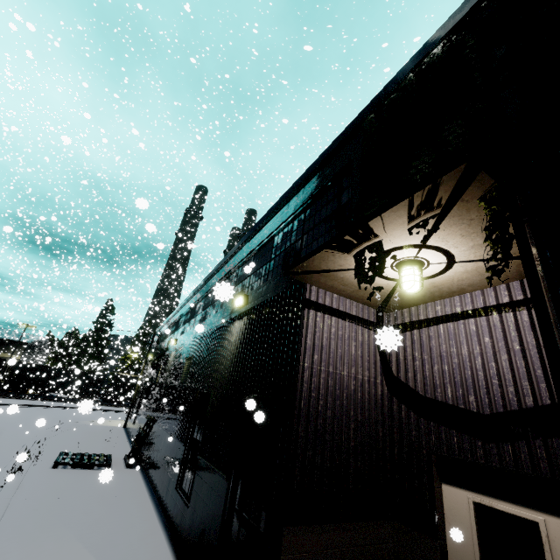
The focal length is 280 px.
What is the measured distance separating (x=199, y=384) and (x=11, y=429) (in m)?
17.8

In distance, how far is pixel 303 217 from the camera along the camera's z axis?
6.34 m

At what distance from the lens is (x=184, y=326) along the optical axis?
1504 cm

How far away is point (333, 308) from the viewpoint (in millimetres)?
5090

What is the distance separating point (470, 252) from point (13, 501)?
11.7 m

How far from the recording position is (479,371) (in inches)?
157

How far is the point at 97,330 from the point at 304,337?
64.2 meters

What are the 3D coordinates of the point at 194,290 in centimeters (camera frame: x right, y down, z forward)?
(-428, 55, 1405)

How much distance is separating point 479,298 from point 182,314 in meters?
14.9

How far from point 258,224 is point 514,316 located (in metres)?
6.17

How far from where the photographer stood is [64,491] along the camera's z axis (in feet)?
27.4

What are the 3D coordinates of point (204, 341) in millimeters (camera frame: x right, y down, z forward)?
(-2659, 2167, 9836)

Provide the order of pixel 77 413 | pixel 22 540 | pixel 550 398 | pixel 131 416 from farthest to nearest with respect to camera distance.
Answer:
pixel 77 413, pixel 131 416, pixel 22 540, pixel 550 398

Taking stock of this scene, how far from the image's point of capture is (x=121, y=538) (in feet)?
20.3

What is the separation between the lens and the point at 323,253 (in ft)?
13.0

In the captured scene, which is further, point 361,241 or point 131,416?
point 131,416

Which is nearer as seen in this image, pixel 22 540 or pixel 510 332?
pixel 510 332

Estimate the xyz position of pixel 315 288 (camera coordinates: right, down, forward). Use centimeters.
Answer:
(63, 15, 501)

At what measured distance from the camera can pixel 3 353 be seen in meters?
45.2

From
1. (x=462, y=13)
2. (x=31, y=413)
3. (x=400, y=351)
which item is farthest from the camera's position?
(x=31, y=413)

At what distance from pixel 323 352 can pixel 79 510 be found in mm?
8025

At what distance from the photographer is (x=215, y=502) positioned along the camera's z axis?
5.34m

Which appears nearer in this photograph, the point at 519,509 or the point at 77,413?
the point at 519,509
